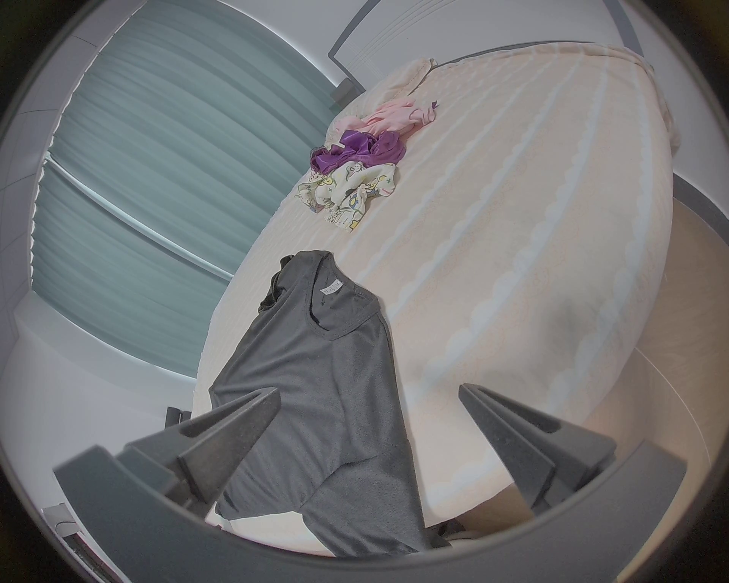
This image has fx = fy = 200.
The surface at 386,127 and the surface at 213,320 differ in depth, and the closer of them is the surface at 386,127.
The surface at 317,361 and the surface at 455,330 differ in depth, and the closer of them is the surface at 455,330.
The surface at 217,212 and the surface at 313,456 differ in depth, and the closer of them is the surface at 313,456.
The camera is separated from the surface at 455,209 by 20.3cm.
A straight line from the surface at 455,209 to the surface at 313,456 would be 32.0cm long.
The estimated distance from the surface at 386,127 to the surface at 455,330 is 44.4cm.
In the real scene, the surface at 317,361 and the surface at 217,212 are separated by 164.3cm, point to point.
